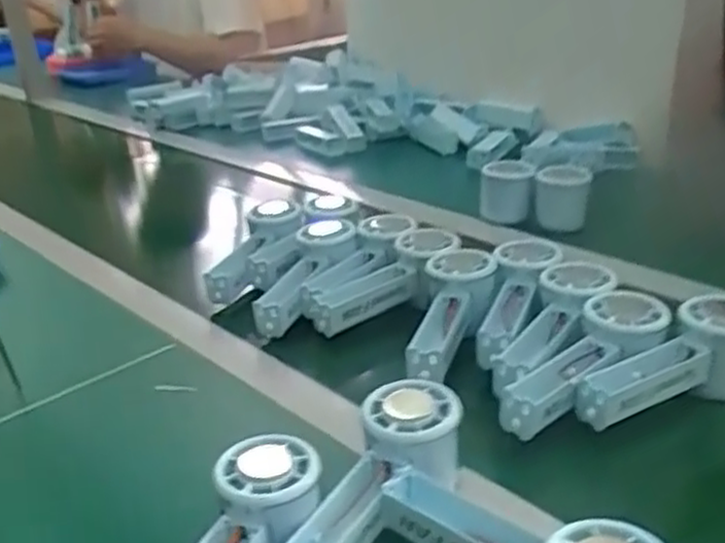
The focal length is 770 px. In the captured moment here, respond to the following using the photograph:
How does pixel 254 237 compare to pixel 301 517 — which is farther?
pixel 254 237

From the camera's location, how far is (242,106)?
134.3cm

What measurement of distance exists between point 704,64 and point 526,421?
0.61 m

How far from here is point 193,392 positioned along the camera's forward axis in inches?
23.52

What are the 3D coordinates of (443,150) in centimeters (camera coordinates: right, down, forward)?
(11.5, -17.3, 113.5)

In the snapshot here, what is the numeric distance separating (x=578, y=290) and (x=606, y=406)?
0.12m

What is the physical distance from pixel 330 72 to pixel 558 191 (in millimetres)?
595

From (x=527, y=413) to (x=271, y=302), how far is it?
24.4cm

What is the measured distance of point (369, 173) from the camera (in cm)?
117.6

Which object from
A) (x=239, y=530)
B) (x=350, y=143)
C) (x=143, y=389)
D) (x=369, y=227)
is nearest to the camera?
(x=239, y=530)

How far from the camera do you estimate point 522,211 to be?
877 mm

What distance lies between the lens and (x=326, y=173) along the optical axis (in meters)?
1.15

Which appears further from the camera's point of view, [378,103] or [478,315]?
[378,103]

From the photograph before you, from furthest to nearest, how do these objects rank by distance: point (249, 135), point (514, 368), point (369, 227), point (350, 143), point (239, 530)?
point (249, 135) → point (350, 143) → point (369, 227) → point (514, 368) → point (239, 530)

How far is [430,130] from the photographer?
1130 mm

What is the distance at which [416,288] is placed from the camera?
696mm

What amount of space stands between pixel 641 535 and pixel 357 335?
371 millimetres

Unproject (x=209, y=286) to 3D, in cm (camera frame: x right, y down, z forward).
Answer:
(-13.9, 1.4, 69.8)

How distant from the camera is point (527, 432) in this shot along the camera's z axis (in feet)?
1.67

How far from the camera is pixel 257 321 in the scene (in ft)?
2.14

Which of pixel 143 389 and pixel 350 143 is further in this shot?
pixel 350 143

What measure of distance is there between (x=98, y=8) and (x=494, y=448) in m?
1.67

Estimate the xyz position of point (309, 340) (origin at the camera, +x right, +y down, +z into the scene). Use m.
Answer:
(-0.048, 0.063, 0.695)
